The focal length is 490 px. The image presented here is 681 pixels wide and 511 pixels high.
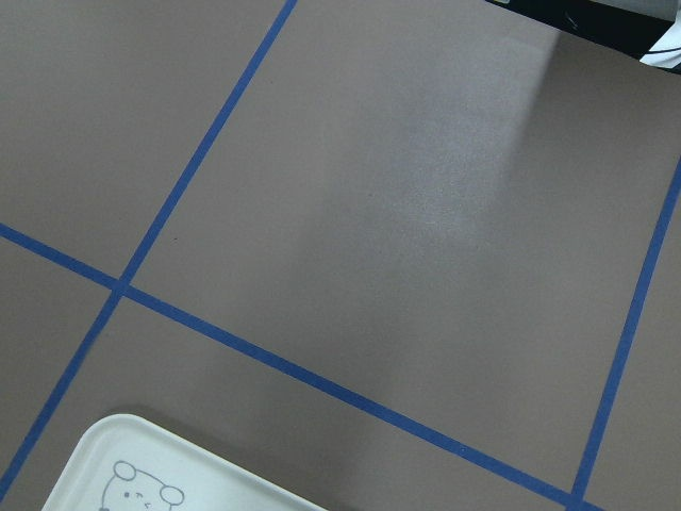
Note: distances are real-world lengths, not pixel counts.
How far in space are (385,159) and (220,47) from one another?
7.65 inches

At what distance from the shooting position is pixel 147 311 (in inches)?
16.15

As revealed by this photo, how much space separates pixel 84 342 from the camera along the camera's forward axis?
1.324 ft

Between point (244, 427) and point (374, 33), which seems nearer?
point (244, 427)

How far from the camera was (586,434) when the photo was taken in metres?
0.389

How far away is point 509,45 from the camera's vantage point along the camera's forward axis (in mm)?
474

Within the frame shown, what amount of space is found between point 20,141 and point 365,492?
1.404 ft

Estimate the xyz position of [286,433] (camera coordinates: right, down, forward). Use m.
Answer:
(-0.041, 0.141, 0.387)

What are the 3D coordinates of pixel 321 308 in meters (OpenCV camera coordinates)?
(-0.014, 0.045, 0.412)

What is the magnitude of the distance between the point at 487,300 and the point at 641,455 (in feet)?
0.544

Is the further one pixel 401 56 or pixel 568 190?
pixel 401 56

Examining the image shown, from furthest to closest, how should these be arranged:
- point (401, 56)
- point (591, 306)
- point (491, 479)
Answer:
point (401, 56), point (591, 306), point (491, 479)

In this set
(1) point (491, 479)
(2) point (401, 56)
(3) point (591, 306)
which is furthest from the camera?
(2) point (401, 56)

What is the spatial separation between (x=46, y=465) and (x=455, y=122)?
17.52 inches

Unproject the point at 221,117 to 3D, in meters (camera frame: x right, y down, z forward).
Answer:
(-0.108, -0.127, 0.455)

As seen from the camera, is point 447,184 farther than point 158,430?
Yes

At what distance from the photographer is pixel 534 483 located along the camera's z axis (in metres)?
0.380

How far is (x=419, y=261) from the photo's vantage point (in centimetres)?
42.2

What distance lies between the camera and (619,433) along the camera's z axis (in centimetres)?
38.9

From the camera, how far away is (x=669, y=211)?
0.434 metres

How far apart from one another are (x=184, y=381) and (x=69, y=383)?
9.2cm

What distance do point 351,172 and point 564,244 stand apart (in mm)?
195

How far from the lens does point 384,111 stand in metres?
0.457
